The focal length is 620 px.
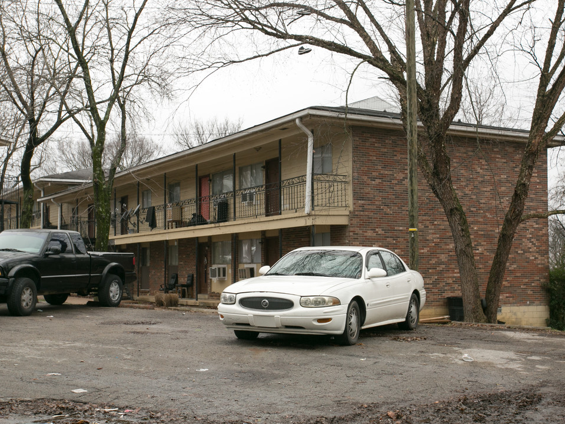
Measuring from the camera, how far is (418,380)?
6.56 meters

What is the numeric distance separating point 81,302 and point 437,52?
12614 millimetres

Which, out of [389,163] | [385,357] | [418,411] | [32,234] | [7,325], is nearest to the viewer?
[418,411]

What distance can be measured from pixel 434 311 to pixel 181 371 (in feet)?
41.6

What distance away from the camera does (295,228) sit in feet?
65.0

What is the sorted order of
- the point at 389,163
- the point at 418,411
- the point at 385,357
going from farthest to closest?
the point at 389,163, the point at 385,357, the point at 418,411

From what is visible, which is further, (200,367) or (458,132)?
(458,132)

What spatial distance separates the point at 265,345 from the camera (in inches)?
357

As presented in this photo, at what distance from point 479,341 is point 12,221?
38.2 meters

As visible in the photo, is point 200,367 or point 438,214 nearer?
point 200,367

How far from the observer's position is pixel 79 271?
14859 mm

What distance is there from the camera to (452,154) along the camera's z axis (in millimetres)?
19176

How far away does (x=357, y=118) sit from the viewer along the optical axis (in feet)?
55.5

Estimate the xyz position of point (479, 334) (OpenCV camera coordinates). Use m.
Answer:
(3.48, 2.17, 11.04)

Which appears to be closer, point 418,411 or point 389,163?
point 418,411

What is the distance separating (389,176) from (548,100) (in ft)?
15.4

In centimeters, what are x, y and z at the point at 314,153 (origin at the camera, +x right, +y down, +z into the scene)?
(98, -180, 1904)

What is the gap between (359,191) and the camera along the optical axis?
1735 centimetres

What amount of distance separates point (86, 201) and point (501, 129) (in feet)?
77.6

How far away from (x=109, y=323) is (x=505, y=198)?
13.4 m

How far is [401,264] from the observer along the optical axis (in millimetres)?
11526

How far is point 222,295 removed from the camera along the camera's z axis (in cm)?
936

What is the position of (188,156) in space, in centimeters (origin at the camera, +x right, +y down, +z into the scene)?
(-346, -201, 2264)
